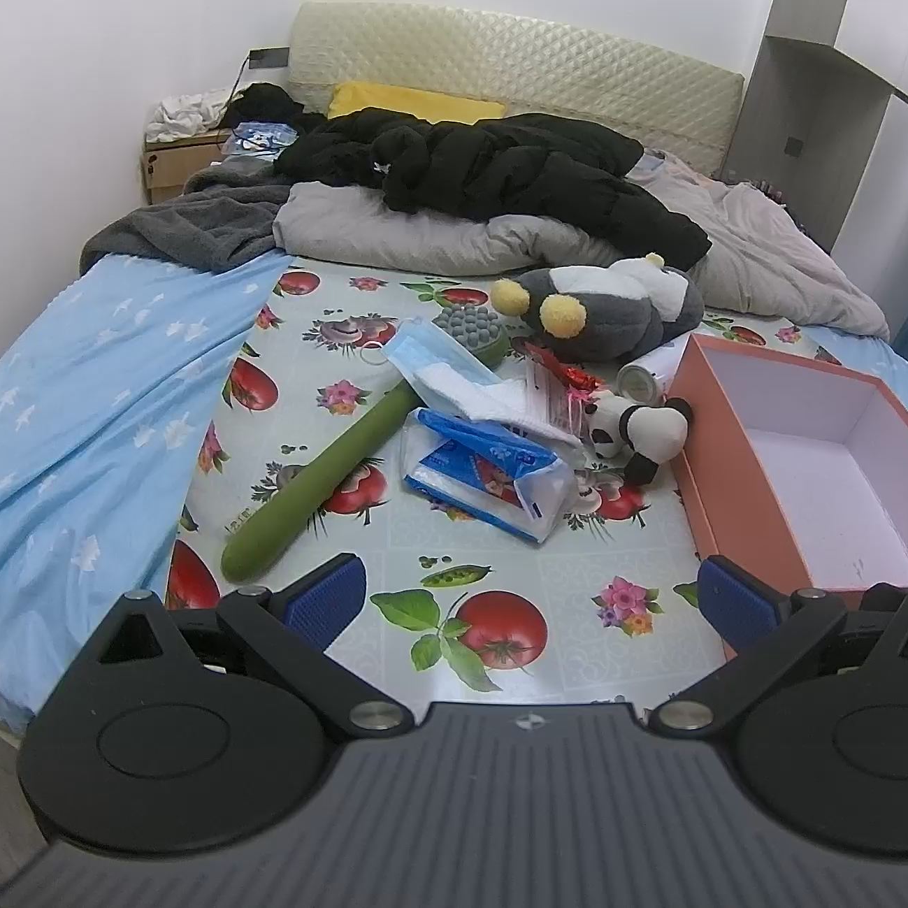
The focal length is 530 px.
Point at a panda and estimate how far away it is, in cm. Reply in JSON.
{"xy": [656, 433], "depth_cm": 51.8}
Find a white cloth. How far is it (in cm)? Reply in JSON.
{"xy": [190, 114], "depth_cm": 130.1}
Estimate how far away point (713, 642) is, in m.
0.408
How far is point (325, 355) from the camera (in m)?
0.602
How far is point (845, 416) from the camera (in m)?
0.641
